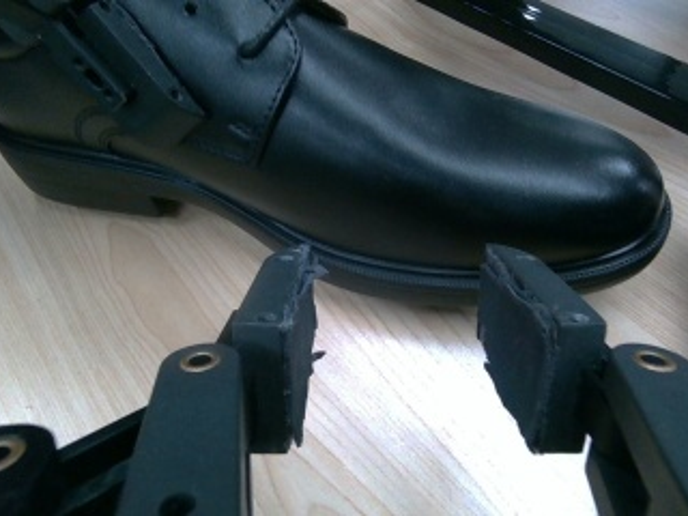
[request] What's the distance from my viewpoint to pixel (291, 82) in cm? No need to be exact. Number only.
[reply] 14
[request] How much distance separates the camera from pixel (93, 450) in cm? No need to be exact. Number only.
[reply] 6
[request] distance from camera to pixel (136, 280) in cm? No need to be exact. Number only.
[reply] 21
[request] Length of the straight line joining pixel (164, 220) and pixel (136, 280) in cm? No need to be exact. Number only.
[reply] 3
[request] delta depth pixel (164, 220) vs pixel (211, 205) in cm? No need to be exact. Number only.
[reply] 4
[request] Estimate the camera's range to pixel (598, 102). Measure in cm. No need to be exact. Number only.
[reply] 23
